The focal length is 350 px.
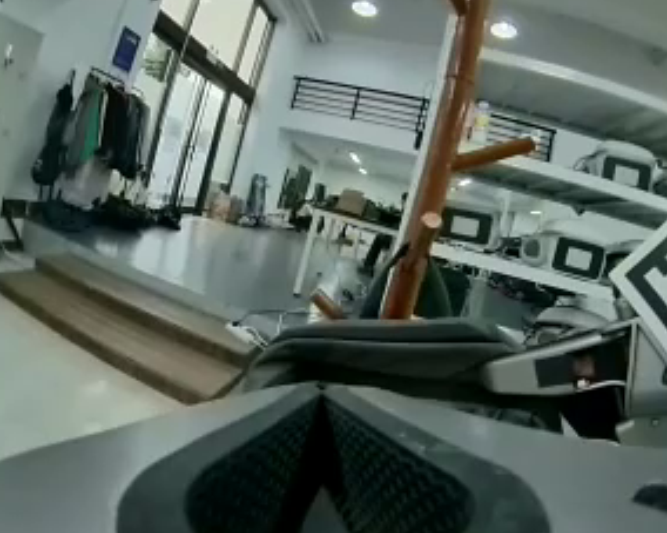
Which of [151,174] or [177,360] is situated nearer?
[177,360]

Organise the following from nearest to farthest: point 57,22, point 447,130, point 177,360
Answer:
1. point 447,130
2. point 177,360
3. point 57,22

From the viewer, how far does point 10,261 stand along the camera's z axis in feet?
7.49

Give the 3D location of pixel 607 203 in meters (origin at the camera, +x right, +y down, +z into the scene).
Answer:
(1.277, -0.258, 1.420)

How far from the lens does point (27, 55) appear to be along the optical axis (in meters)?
1.79

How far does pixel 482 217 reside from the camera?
151.5 centimetres

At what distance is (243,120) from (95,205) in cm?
350.6

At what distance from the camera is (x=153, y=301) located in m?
2.15

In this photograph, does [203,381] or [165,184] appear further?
[165,184]

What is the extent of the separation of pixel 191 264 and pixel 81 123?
5.504ft

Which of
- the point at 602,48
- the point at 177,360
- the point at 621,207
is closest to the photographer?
the point at 621,207

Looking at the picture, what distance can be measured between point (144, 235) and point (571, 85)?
12.035ft

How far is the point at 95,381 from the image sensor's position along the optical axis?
149.9 cm

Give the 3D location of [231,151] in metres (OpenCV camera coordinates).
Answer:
(-1.827, -2.045, 5.931)

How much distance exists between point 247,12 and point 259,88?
1.41m

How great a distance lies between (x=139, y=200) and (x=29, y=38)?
8.147 ft

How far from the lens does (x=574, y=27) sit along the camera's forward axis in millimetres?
3720

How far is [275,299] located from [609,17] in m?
2.96

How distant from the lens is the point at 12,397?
1.16 meters

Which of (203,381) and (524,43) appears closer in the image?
(203,381)

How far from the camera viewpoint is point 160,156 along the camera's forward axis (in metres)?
4.60

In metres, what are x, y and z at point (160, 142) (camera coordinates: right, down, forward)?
(-2.462, -1.740, 4.488)

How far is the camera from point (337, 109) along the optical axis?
18.668ft
